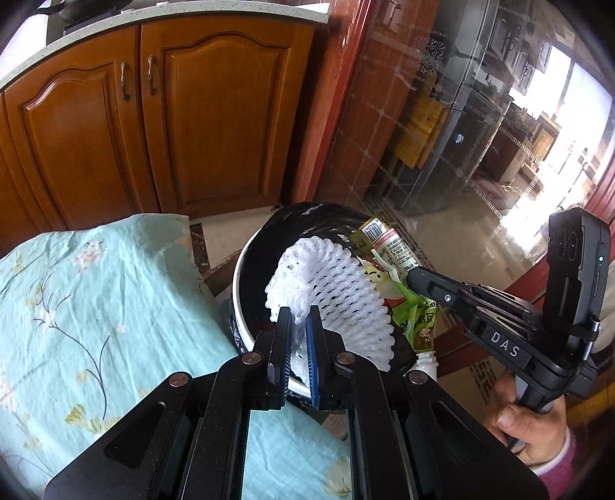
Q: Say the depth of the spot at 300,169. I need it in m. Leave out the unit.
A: 0.821
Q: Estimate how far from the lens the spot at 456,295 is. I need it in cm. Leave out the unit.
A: 12.8
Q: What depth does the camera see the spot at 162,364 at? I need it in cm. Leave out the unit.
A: 16.2
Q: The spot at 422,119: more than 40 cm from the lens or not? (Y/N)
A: Y.
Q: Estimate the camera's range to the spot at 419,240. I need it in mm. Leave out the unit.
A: 430
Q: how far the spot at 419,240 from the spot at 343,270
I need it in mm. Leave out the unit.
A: 363
